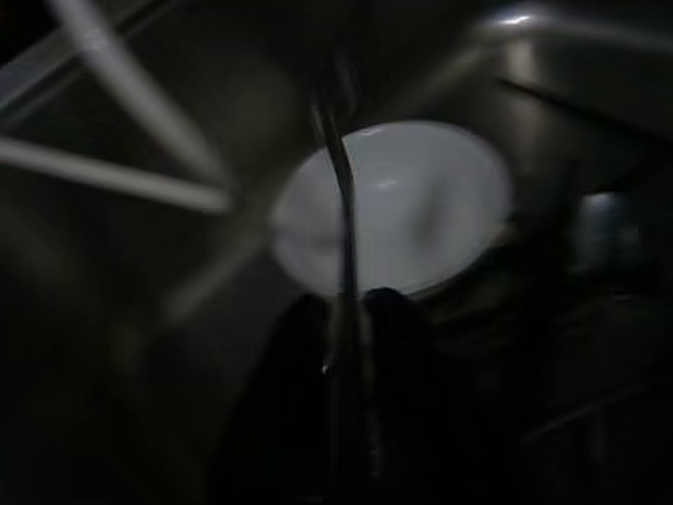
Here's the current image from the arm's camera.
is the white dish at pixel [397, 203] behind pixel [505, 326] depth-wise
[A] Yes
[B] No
[A]
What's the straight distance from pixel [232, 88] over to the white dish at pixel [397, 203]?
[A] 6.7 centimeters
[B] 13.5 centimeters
[B]
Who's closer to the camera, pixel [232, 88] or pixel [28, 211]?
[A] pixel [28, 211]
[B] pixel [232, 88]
[A]
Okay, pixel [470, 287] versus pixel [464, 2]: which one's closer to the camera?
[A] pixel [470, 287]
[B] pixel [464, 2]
[A]
